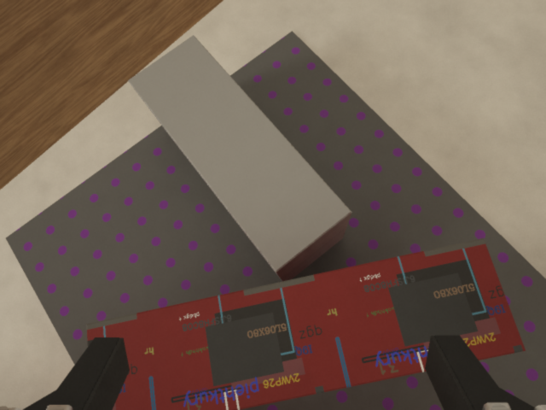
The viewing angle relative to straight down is 18 degrees.
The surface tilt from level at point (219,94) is 0 degrees.
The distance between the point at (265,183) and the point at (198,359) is 0.12 m.
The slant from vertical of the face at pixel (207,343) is 90 degrees.
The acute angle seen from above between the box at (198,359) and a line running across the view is 11 degrees.
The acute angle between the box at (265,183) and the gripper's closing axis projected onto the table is 53 degrees.
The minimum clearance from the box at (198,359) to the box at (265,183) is 0.01 m.
